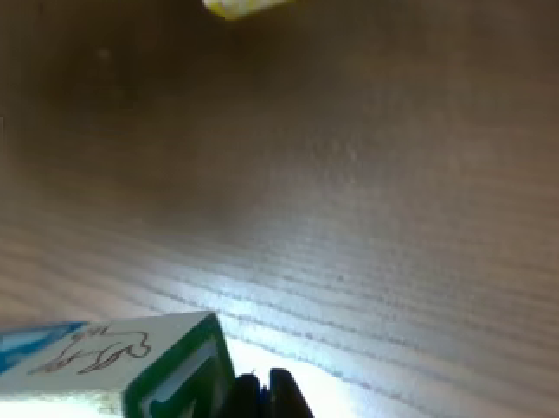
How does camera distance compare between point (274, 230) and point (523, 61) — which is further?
point (274, 230)

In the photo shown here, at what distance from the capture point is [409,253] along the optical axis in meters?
0.227

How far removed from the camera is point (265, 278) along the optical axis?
0.242 metres

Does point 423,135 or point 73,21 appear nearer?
point 423,135

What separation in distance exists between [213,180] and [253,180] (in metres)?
0.018

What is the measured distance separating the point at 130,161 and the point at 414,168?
4.80 inches

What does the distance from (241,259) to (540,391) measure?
0.130 metres

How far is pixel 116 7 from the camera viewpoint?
0.240 metres

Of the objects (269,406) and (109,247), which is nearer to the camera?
(269,406)

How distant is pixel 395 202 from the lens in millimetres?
226

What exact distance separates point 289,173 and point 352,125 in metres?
0.032

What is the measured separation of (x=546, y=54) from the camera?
0.681ft

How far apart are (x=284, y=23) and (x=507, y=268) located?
13.0cm

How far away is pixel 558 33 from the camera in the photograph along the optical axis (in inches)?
8.11

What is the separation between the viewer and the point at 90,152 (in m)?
0.252

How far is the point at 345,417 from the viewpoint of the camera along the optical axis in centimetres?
24.2

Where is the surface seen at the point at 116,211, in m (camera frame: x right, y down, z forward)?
(-0.074, 0.001, 0.253)

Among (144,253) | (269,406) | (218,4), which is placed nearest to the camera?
(269,406)

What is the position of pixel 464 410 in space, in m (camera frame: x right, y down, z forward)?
(0.075, 0.082, 0.231)

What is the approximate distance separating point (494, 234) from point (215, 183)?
0.372 ft

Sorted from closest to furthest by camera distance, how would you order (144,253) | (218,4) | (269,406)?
(269,406), (218,4), (144,253)

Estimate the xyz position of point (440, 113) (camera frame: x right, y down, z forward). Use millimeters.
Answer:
(61, -37, 218)

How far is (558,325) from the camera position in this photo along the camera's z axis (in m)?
0.219
